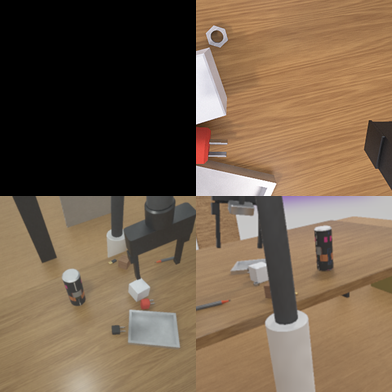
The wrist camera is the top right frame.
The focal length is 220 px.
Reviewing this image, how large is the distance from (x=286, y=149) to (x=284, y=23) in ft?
0.431

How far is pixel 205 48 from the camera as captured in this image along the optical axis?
194 mm

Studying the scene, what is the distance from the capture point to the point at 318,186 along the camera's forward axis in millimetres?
274

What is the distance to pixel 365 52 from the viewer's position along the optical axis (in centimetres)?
23.7

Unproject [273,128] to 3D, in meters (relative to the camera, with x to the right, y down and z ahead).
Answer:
(-0.022, 0.032, 0.234)

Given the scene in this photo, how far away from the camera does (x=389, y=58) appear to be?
24.6cm

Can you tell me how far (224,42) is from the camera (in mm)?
188

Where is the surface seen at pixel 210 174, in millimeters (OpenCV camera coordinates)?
(-82, 75, 215)

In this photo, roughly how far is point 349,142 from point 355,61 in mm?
95

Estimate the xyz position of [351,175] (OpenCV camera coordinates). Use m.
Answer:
(0.072, 0.097, 0.282)

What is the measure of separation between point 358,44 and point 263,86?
0.106 meters

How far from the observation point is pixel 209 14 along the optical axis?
0.187m

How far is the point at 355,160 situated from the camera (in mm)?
277

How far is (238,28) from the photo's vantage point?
19.6cm

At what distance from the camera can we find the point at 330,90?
0.239 m
